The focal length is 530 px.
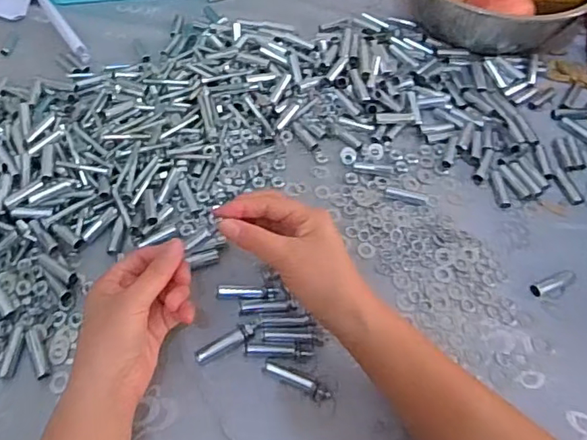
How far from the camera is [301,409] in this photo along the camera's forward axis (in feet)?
1.406

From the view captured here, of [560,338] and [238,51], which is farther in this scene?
[238,51]

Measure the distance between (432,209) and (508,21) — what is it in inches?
10.25

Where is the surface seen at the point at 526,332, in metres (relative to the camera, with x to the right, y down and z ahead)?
(0.188, 0.087, 0.484)

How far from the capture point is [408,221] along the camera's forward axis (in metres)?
0.528

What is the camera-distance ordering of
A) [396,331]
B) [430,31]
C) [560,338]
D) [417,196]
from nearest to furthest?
[396,331], [560,338], [417,196], [430,31]

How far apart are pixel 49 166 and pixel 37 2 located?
0.331m

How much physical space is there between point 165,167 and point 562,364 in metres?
0.380

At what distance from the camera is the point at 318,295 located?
0.392m

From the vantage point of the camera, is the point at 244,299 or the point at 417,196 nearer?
the point at 244,299

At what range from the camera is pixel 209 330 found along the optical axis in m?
0.452

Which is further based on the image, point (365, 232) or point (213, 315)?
point (365, 232)

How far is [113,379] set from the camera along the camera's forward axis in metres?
0.362

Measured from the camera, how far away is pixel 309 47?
60.8 cm

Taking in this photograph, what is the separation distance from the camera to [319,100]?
58.2 cm

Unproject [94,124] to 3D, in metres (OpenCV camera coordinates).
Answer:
(-0.212, -0.102, 0.531)

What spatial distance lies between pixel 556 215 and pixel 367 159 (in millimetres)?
185

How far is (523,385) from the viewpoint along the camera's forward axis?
1.511 ft

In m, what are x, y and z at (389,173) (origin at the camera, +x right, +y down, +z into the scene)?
(0.096, -0.052, 0.557)

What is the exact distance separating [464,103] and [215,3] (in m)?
0.351

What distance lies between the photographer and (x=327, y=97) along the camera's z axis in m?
0.583

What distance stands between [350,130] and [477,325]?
22.6 cm

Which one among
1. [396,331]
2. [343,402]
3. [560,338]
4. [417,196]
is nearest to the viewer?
[396,331]
